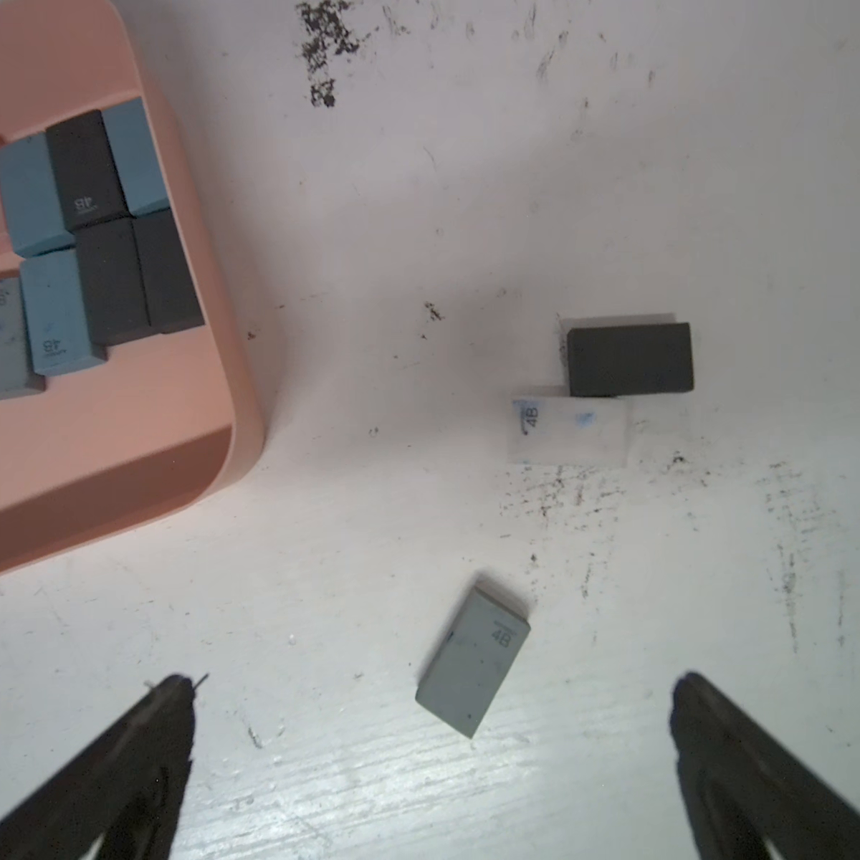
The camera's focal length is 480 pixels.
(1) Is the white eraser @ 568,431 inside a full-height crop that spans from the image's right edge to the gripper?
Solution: yes
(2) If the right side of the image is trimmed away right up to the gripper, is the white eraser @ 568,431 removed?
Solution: yes
